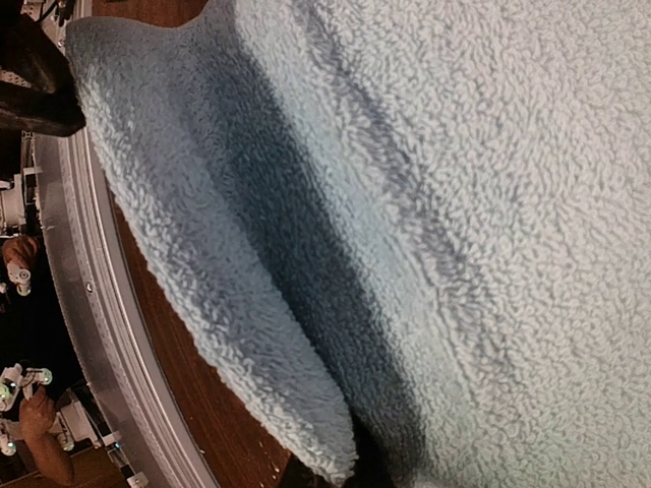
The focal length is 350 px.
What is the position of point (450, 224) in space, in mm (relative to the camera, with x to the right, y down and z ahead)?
(22, -3, 61)

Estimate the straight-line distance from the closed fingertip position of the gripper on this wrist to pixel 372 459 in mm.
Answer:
28

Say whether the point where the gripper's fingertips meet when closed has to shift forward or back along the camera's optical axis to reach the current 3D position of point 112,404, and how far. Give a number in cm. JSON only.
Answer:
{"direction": "forward", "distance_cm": 29.3}

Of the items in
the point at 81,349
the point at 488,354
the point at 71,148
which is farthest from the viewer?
the point at 81,349

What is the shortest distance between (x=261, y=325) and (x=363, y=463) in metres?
0.037

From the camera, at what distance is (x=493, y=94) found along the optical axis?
53 millimetres

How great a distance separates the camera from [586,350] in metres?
0.047

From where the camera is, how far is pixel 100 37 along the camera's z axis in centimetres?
7.0

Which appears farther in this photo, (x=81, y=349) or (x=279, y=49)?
(x=81, y=349)

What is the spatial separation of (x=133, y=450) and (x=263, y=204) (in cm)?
53.7

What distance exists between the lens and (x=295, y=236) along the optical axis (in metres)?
0.082

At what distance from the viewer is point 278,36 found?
74mm

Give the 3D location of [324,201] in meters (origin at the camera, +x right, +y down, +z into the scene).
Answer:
(-0.001, -0.009, 0.076)

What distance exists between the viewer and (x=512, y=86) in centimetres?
5.0

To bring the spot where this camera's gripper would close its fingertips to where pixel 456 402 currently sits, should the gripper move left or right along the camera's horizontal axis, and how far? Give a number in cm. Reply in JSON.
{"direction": "right", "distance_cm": 2.4}

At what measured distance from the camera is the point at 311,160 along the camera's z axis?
77mm

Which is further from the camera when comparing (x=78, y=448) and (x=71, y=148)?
(x=78, y=448)

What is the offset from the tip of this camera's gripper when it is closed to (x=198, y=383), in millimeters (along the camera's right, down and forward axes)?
(-72, 21, 73)

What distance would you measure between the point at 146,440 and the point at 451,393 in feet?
1.220

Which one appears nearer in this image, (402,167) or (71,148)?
(402,167)

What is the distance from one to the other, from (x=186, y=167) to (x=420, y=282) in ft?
0.188

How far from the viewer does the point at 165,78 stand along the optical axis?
8.1 centimetres

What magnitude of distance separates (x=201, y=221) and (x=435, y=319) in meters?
0.052

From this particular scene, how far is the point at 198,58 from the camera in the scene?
0.090 metres

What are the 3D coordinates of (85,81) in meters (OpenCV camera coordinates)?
(-0.059, -0.038, 0.062)

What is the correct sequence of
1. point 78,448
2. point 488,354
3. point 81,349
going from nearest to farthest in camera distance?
point 488,354
point 81,349
point 78,448

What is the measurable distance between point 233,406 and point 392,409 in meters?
0.103
